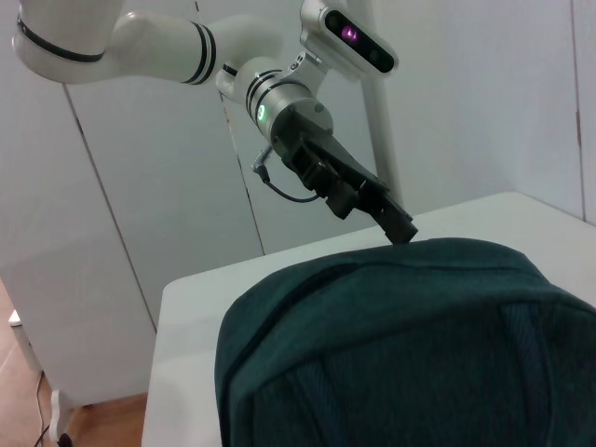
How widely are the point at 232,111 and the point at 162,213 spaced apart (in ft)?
0.98

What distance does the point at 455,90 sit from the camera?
93.2 centimetres

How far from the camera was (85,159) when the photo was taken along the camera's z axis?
1.28m

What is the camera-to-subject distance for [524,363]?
0.30 m

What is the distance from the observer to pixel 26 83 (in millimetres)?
1199

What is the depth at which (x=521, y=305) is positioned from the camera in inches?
11.82

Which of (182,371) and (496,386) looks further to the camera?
(182,371)

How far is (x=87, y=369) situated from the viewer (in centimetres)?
150.8

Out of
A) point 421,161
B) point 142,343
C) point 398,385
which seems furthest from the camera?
point 142,343

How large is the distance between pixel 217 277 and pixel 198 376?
0.23m

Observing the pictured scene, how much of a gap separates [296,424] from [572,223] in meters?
0.58

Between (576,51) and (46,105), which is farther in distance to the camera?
(46,105)

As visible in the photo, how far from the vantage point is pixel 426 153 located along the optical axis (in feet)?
3.69

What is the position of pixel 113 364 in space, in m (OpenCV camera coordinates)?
(-0.507, 0.370, 1.508)

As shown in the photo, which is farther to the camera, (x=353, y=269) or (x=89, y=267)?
(x=89, y=267)

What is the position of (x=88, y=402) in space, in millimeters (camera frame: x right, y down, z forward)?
(-586, 481, 1543)

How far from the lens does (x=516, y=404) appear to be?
30.0cm

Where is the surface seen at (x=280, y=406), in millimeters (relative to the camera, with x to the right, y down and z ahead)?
(-12, 92, 288)

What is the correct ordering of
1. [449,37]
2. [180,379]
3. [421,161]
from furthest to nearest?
[421,161]
[449,37]
[180,379]

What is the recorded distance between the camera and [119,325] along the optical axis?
1458mm

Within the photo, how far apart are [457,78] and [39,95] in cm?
86.5

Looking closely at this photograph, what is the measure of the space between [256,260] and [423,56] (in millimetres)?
475

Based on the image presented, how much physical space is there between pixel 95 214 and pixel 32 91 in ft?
0.99
